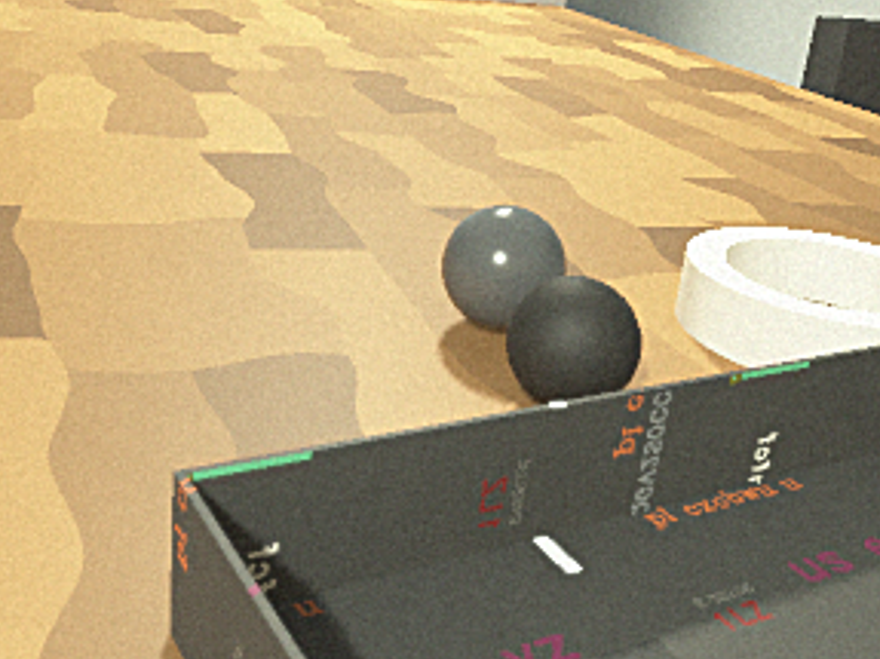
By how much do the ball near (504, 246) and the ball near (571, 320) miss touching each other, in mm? 18 millimeters
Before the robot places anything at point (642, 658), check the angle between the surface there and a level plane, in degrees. 0°
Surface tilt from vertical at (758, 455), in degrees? 0°
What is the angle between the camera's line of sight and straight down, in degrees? 67°
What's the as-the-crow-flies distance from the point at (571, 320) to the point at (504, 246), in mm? 57 millimeters
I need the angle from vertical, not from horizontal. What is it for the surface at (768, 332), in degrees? 0°
